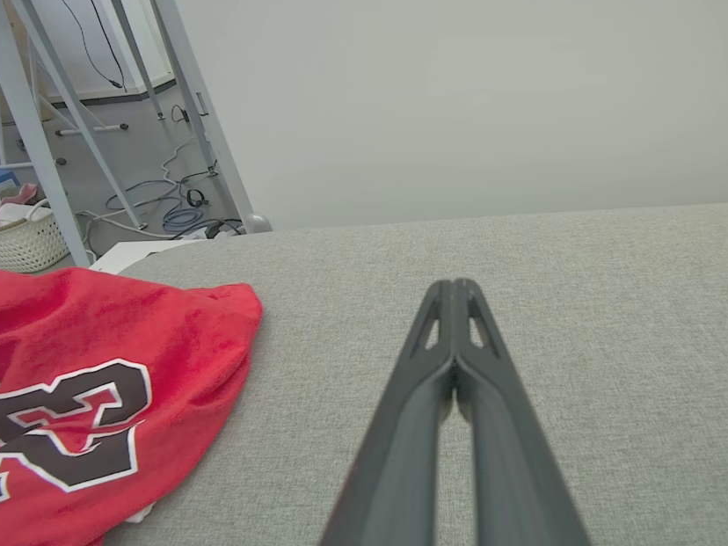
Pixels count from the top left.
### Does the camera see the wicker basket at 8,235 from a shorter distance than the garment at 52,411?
no

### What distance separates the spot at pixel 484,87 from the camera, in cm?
roughly 55.7 centimeters

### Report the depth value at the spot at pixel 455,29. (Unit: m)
roughly 0.522 meters

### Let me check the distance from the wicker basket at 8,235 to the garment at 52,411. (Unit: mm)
roughly 1217 millimeters

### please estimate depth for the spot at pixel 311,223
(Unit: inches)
roughly 30.7 inches

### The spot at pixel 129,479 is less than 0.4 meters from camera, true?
yes

